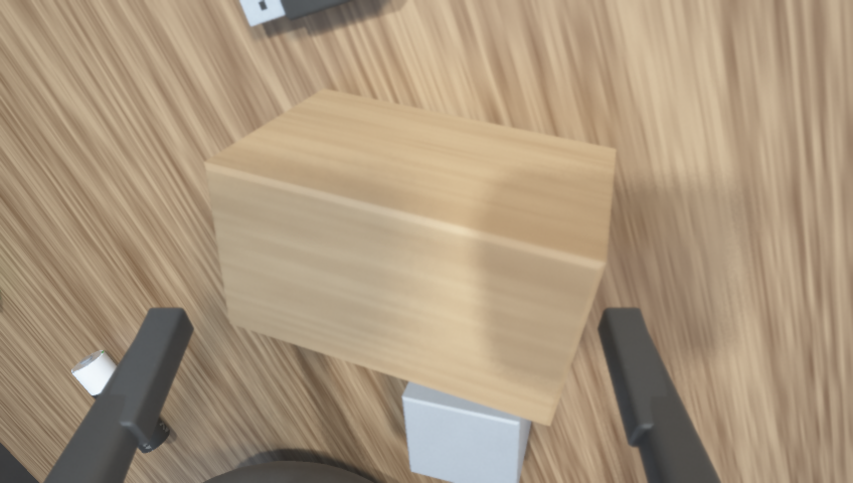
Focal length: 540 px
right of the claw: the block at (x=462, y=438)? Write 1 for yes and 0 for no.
1
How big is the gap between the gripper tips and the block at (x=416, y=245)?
Approximately 35 mm.
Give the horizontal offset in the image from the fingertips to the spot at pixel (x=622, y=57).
48 mm right.
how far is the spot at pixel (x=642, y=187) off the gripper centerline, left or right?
57 mm right.
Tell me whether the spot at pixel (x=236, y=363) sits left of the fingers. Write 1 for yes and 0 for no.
1
